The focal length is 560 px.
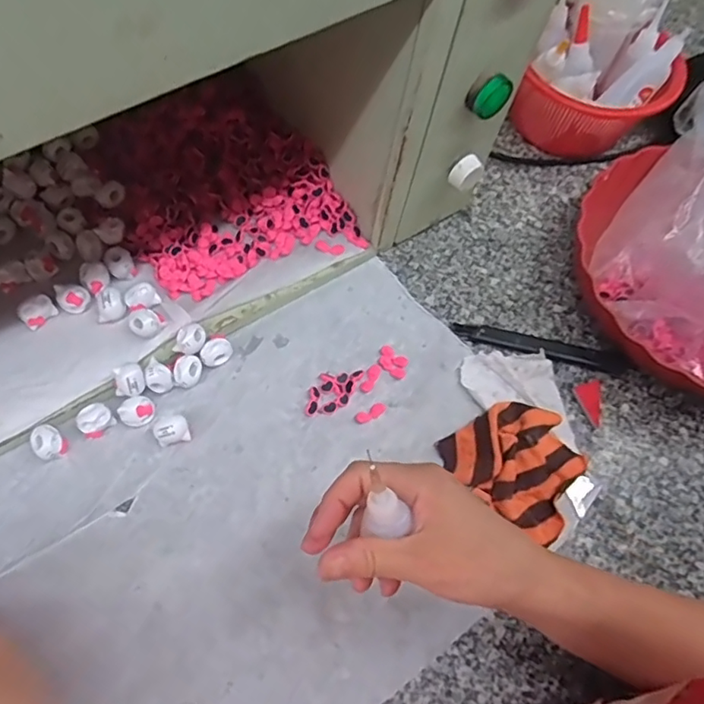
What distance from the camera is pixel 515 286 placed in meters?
0.520

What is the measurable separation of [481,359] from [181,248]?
0.857 feet

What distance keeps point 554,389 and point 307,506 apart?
0.729ft

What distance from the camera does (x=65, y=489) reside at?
37.7 centimetres

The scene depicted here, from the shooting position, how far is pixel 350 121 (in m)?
0.449

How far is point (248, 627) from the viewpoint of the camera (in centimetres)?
35.2

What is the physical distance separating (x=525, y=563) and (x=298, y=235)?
31.6 centimetres

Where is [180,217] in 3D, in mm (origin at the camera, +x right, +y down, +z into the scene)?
(-145, -111, 466)

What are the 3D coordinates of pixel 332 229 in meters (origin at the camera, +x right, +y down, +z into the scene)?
(-0.019, -0.103, 0.494)

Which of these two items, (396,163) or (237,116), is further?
(237,116)

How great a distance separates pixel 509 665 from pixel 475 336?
248mm

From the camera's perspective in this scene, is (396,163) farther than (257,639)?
Yes

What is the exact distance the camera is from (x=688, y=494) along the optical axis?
446 mm

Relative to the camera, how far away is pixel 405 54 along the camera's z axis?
1.195 ft

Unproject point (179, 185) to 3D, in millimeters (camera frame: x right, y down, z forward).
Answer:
(-151, -143, 487)

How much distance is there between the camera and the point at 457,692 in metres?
0.355

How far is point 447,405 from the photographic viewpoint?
17.76 inches

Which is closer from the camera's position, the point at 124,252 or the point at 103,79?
the point at 103,79

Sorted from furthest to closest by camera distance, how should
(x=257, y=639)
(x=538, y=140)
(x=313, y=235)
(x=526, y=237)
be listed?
(x=538, y=140) > (x=526, y=237) > (x=313, y=235) > (x=257, y=639)

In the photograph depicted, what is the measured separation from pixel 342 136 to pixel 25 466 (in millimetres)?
354

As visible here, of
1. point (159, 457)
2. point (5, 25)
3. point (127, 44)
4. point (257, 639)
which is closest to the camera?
point (5, 25)

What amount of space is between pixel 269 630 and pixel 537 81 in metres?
0.510

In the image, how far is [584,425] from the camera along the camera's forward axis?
1.514 feet
